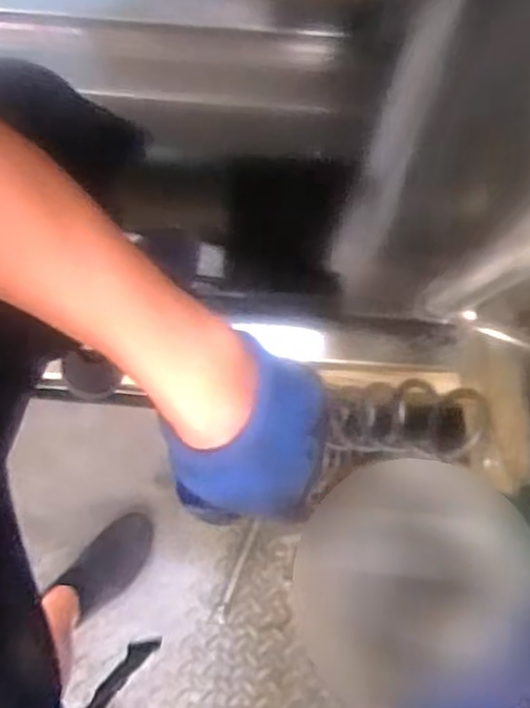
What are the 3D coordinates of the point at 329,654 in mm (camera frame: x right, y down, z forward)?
(105, 475, 1287)

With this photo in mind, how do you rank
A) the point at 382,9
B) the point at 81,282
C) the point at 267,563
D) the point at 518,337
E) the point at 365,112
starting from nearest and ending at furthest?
the point at 81,282 → the point at 518,337 → the point at 382,9 → the point at 365,112 → the point at 267,563

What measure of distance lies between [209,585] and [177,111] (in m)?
0.80

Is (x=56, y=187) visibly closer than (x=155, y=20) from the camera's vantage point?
Yes

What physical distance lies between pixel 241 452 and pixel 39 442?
1058 mm

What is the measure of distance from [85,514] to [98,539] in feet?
0.24

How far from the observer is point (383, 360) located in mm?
864

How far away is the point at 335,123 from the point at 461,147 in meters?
0.36

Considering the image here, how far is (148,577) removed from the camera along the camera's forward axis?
4.358ft

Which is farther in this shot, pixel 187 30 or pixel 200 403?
pixel 187 30

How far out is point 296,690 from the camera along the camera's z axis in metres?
1.27

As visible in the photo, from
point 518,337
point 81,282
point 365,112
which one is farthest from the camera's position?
point 365,112

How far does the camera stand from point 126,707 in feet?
4.22

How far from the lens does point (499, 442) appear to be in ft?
2.32

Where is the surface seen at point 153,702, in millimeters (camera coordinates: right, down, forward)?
(-178, 543, 1286)

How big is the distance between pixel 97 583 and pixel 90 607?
4.4cm

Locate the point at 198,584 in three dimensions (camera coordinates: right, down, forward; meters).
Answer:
(-0.112, 0.378, 1.325)

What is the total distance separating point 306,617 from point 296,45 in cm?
92.5

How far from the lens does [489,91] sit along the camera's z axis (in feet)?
1.80

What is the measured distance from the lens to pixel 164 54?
91.4 cm

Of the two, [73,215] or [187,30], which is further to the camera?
[187,30]

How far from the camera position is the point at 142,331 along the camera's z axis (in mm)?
377

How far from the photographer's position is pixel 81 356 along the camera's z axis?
2.696 ft
